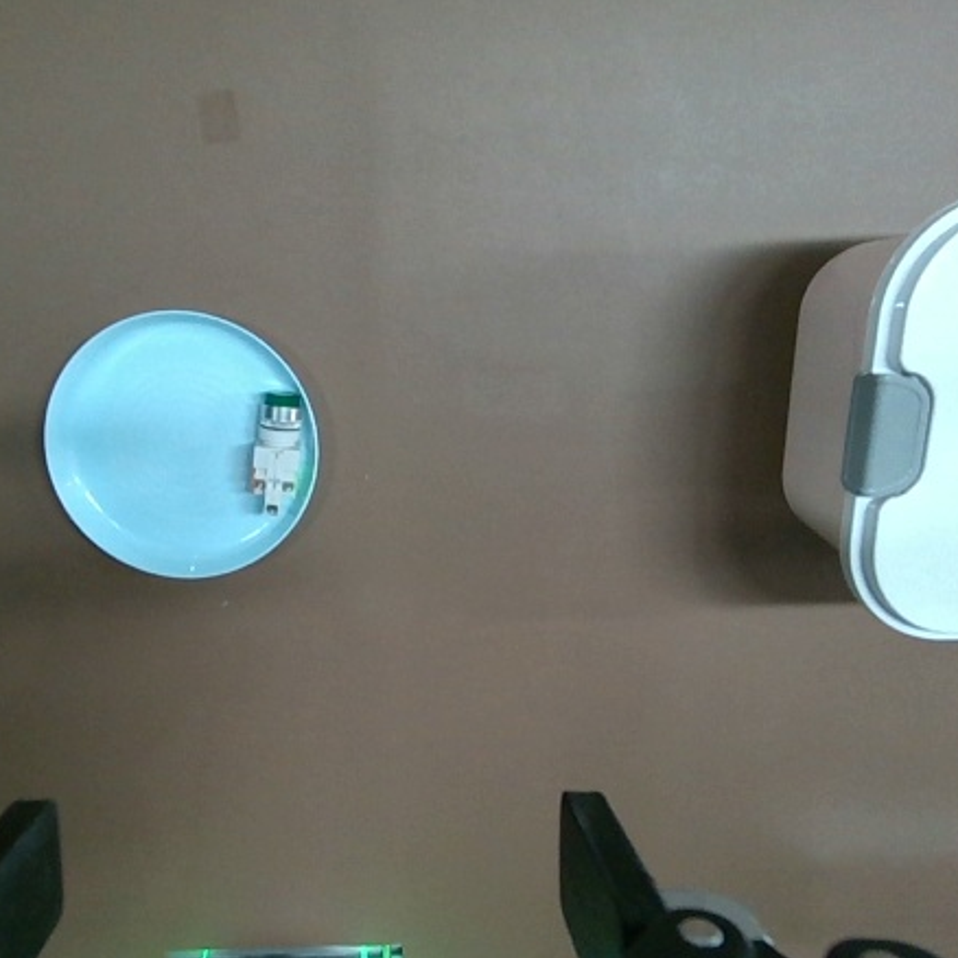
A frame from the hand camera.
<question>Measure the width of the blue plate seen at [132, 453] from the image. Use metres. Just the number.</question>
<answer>0.186</answer>
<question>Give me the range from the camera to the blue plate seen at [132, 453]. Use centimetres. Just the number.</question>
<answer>58.7</answer>
